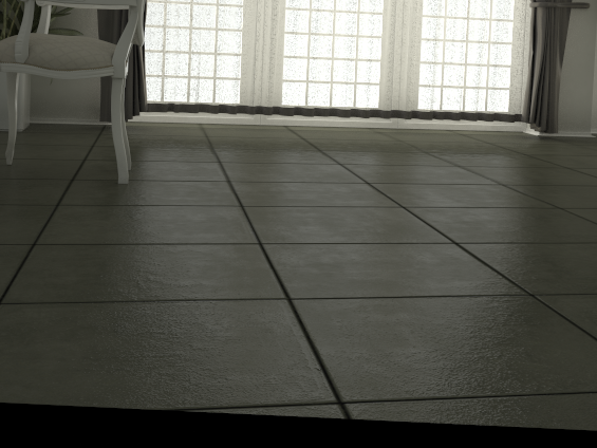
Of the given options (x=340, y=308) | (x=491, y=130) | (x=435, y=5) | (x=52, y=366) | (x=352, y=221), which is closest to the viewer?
(x=52, y=366)

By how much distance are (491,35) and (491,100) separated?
0.46m

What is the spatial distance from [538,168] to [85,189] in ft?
7.59

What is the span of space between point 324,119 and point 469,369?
16.4 ft

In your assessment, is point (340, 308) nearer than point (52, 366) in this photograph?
No

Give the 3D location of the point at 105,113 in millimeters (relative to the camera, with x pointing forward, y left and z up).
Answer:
(5946, 1216, 697)

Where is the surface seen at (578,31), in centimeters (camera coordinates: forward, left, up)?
(652, -203, 138)

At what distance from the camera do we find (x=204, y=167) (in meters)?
4.28

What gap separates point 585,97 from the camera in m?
6.63

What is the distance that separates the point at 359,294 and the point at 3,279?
82 cm

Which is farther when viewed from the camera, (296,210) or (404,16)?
(404,16)

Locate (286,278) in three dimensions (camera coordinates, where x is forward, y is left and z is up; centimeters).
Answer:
(234, 3, -13)

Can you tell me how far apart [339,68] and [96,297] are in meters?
4.39

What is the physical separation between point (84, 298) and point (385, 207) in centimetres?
150

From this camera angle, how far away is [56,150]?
470cm

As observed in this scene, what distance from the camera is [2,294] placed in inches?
84.0

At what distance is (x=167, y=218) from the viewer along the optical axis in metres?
3.06

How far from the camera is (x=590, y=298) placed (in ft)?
7.31

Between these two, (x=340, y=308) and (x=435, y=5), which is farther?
(x=435, y=5)

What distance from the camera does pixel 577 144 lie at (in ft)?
19.9

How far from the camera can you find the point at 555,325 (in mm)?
1999

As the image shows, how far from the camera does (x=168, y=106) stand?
20.3 ft

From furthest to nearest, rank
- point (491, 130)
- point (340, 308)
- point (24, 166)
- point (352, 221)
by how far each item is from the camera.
point (491, 130)
point (24, 166)
point (352, 221)
point (340, 308)
